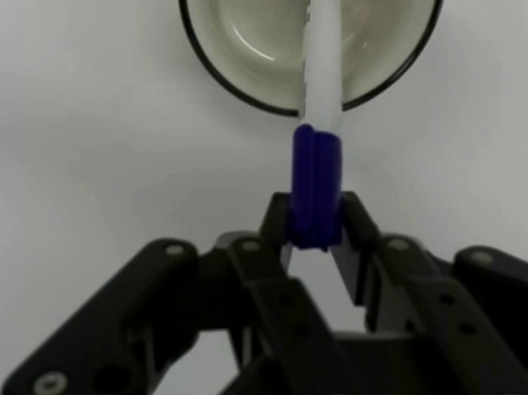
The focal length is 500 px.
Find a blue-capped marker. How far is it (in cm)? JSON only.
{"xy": [315, 221], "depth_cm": 15.1}
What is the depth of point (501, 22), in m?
0.260
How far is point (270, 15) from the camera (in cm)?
26.5
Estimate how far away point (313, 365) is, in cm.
7.8
